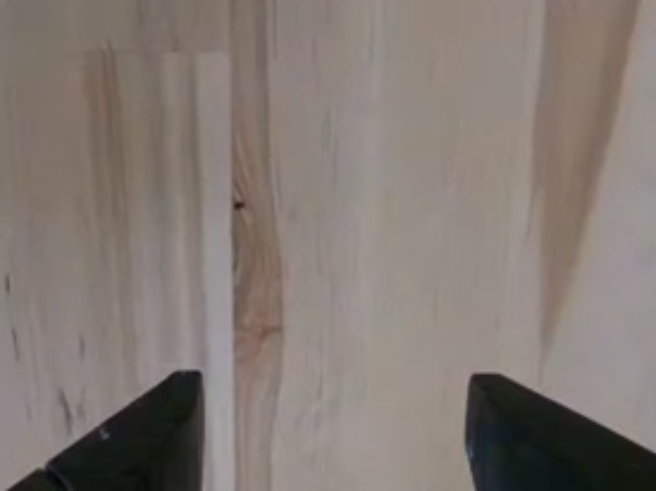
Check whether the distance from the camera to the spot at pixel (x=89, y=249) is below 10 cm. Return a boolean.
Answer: false
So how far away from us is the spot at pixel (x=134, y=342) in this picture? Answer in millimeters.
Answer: 225 mm
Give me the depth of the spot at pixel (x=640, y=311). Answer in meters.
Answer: 0.273 m
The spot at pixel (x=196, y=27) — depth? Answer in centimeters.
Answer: 21.1 cm
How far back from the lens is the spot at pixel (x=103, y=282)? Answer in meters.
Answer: 0.219 m
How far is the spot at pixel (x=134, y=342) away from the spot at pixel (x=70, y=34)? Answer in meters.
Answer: 0.088 m
